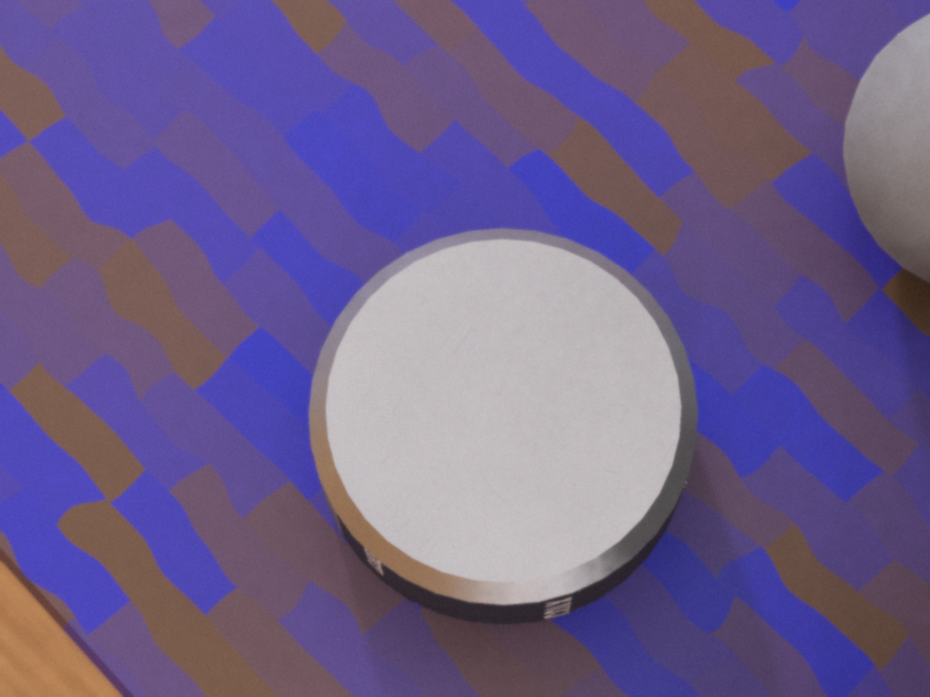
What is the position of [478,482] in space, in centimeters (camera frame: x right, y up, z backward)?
(0.3, -2.9, -47.7)

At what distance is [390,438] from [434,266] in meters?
0.04

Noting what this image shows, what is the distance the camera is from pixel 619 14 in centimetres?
54.6

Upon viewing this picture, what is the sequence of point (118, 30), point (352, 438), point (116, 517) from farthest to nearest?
1. point (118, 30)
2. point (116, 517)
3. point (352, 438)

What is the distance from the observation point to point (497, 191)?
53.3cm

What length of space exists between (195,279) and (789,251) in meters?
0.14

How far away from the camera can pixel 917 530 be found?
508mm

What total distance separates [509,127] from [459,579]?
0.402 feet

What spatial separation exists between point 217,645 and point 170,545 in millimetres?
26

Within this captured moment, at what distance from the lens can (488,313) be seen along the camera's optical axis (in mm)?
487

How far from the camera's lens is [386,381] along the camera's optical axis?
0.48 metres

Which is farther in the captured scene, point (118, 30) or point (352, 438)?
point (118, 30)

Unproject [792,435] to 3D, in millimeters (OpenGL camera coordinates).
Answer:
(76, -20, -515)

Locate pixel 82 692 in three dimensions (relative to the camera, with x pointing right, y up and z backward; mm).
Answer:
(-193, -174, -1122)

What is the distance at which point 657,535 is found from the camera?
0.48 meters

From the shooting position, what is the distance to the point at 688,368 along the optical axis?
1.597 ft

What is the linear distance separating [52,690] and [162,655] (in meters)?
0.65

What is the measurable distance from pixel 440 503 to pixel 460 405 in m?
0.02

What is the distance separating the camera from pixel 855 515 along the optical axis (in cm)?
50.9

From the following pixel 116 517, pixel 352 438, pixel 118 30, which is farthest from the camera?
pixel 118 30

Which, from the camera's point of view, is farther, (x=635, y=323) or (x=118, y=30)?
(x=118, y=30)

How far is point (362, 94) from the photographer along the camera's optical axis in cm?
54.0
